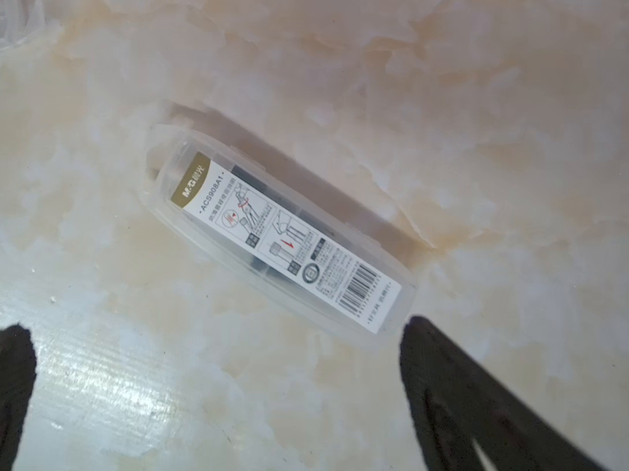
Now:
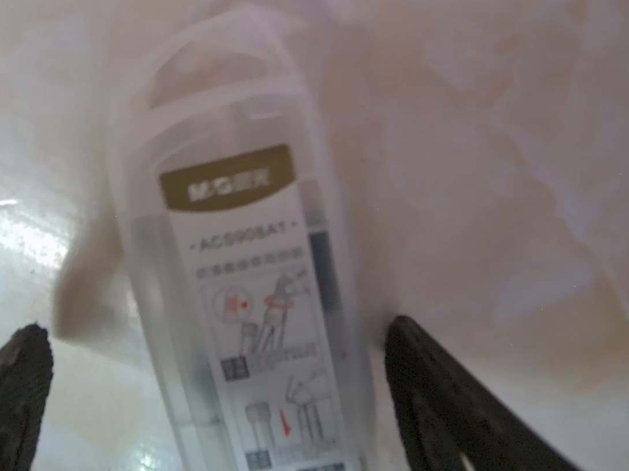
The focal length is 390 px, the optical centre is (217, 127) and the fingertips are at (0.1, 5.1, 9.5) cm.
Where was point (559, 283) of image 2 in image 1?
[381, 214]
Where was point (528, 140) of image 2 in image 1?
[354, 147]
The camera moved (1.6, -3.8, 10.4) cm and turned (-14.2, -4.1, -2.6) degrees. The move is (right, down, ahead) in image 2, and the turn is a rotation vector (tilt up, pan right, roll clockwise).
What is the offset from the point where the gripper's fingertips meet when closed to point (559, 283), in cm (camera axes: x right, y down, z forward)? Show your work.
Match in image 1: (381, 214)
Lens distortion: small
Without the rotation = (381, 214) rotated by (14.2, 4.1, 2.6) degrees = (408, 125)
Shift in y = 125 - 283 = -158 px
Pixels from centre = 125 - 127 = -2 px
Depth = (focal length * move down - pixels from centre * move ahead) / shift = (390 * (-3.8) - (-2) * 10.4) / (-158) = (-1482 - (-20.8)) / (-158) = -1461.2 / (-158) = 9.2 cm
Right of the camera ~ 8.1 cm
Down from the camera ~ 3.5 cm
Offset = (right, down, depth) - fingertips = (8.1, 3.5, 9.2) - (0.1, 5.1, 9.5) = (8.0, -1.6, -0.3) cm
Between the fingers? no
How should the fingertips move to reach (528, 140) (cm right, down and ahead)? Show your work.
Match in image 1: (354, 147)
Lens distortion: small
Without the rotation = (354, 147) rotated by (14.2, 4.1, 2.6) degrees = (390, 56)
Shift in x = 390 - 528 = -138 px
Pixels from centre = 390 - 217 = 173 px
Depth = (focal length * move right - pixels from centre * move ahead) / shift = (390 * 1.6 - 173 * 10.4) / (-138) = (624 - 1799.2) / (-138) = -1175.2 / (-138) = 8.5 cm
Right of the camera = (x - centre x) * depth / focal length = (528 - 217) * 8.5 / 390 = 6.8 cm
Down from the camera = (y - centre y) * depth / focal length = (140 - 127) * 8.5 / 390 = 0.3 cm
Offset = (right, down, depth) - fingertips = (6.8, 0.3, 8.5) - (0.1, 5.1, 9.5) = (6.7, -4.8, -1.0) cm
Between the fingers? no
